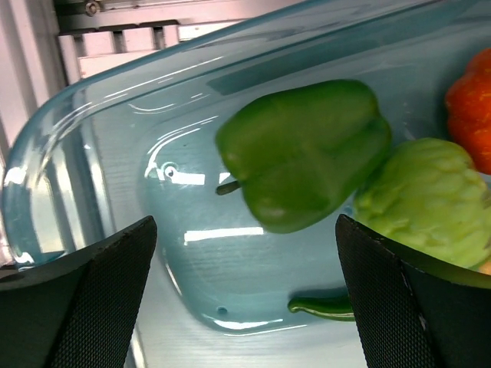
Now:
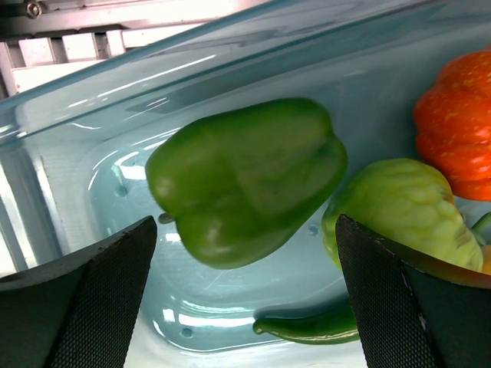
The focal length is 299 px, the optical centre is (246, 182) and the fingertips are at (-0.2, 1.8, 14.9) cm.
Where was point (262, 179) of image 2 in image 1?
[323, 146]
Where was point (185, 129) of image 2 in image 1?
[255, 102]
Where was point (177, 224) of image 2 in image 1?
[244, 188]
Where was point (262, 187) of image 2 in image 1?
[323, 154]
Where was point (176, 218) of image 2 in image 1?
[245, 181]
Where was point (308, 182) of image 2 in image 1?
[361, 151]
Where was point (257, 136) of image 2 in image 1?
[319, 109]
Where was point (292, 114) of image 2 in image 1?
[348, 91]
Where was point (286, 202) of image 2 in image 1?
[343, 169]
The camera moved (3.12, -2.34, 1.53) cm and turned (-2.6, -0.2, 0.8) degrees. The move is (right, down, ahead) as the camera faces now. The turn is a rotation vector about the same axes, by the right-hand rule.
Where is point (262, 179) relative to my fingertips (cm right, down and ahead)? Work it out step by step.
Match in image 1: (323, 146)
Lens distortion: small
Without the rotation = (323, 146) rotated by (2.6, 0.2, -0.8) degrees = (324, 131)
Disparity in x = 324 - 262 = 62 px
Pixels from centre = 324 - 246 = 78 px
Depth = (focal length · move right - pixels from centre · move ahead) / disparity = (299 · 3.12 - 78 · 1.53) / 62 = (932.88 - 119.34) / 62 = 813.54 / 62 = 13.1 cm
Right of the camera = (x - centre x) · depth / focal length = (262 - 246) · 13.1 / 299 = 0.7 cm
Down from the camera = (y - centre y) · depth / focal length = (179 - 182) · 13.1 / 299 = -0.1 cm
From the fingertips = (right, down, depth) - fingertips = (0.7, -0.1, 13.1) - (-0.2, 1.8, 14.9) = (0.9, -1.9, -1.8) cm
Would closing now pinch that exact spot? no
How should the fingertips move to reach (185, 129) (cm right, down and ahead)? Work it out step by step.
Match in image 1: (255, 102)
Lens distortion: small
Without the rotation = (255, 102) rotated by (2.6, 0.2, -0.8) degrees = (255, 87)
Disparity in x = 255 - 185 = 70 px
Pixels from centre = 255 - 246 = 9 px
Depth = (focal length · move right - pixels from centre · move ahead) / disparity = (299 · 3.12 - 9 · 1.53) / 70 = (932.88 - 13.77) / 70 = 919.11 / 70 = 13.1 cm
Right of the camera = (x - centre x) · depth / focal length = (185 - 246) · 13.1 / 299 = -2.7 cm
Down from the camera = (y - centre y) · depth / focal length = (129 - 182) · 13.1 / 299 = -2.3 cm
From the fingertips = (right, down, depth) - fingertips = (-2.7, -2.3, 13.1) - (-0.2, 1.8, 14.9) = (-2.5, -4.1, -1.8) cm
Would closing now pinch that exact spot? no
